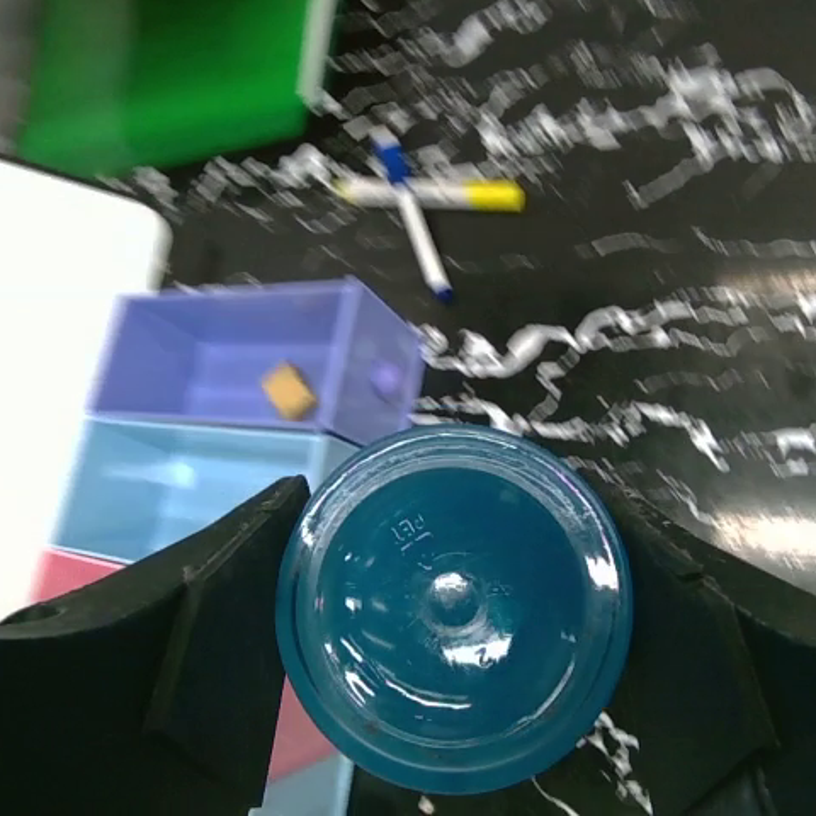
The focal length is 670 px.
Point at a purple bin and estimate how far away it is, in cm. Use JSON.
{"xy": [191, 357], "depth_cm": 43.4}
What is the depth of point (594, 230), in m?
0.36
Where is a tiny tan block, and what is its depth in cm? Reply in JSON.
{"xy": [286, 390], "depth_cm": 38.9}
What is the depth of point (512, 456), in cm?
12.2
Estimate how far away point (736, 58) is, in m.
0.36
